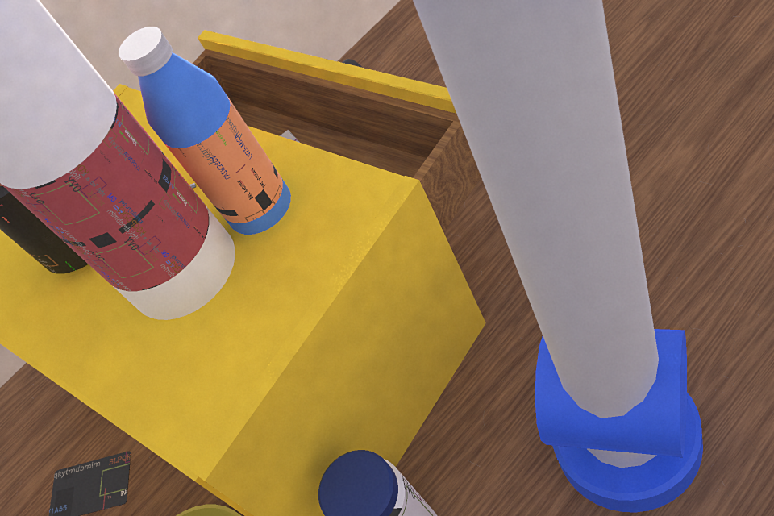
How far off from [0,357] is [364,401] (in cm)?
77.9

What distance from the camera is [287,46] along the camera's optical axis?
130.2 cm

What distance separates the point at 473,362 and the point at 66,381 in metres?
0.341

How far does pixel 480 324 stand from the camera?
2.458ft

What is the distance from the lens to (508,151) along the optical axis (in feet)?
1.080

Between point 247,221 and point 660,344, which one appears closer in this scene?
point 660,344

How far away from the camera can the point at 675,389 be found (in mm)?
521

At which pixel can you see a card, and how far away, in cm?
(91, 486), 79.8 cm

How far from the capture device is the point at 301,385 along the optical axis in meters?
0.562

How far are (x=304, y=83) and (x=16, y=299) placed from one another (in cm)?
31.0

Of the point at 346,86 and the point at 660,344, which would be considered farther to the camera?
the point at 346,86

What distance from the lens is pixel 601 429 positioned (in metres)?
0.543

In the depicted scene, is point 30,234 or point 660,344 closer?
point 660,344

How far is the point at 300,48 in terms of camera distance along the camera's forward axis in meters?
1.322

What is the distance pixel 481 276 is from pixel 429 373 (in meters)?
0.130

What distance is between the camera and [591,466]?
0.617 m

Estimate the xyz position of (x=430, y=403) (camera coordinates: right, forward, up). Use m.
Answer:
(0.038, 0.720, -0.127)

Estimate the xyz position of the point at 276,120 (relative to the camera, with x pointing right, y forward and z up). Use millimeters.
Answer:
(-112, 839, 140)
